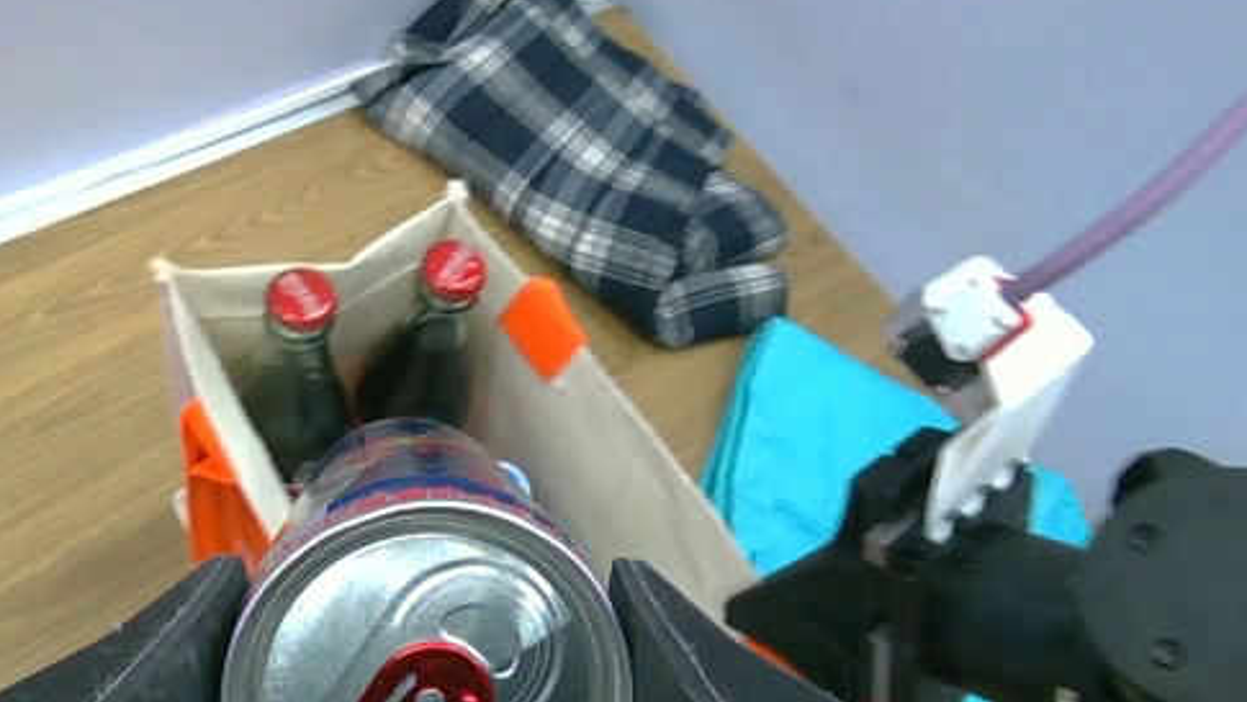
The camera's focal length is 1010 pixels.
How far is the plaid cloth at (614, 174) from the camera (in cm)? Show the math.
Actual size ≈ 37.6 cm
Endpoints: (423, 15), (778, 312)
Size in pixels = sqrt((778 - 423)^2 + (312 - 15)^2) = 463 px
Distance from the camera = focal length * actual size / size in pixels = 1010 * 37.6 / 463 = 82.0 cm
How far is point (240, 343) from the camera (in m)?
0.444
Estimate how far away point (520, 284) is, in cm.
44.6
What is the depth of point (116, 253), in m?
0.707
